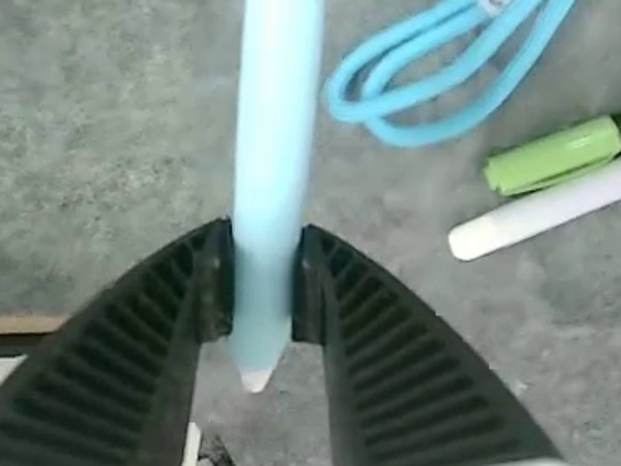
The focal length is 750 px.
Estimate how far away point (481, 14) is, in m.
0.217
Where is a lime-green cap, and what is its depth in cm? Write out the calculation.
Location: (563, 154)
Opposite edges: (487, 183), (620, 134)
Apparent size = √((620 − 487)² + (183 − 134)²) = 142 px
Actual size ≈ 4.2 cm
Depth = focal length × actual size / apparent size = 750 × 4.2 / 142 = 22.2 cm
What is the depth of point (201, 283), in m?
0.116
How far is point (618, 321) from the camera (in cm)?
25.9
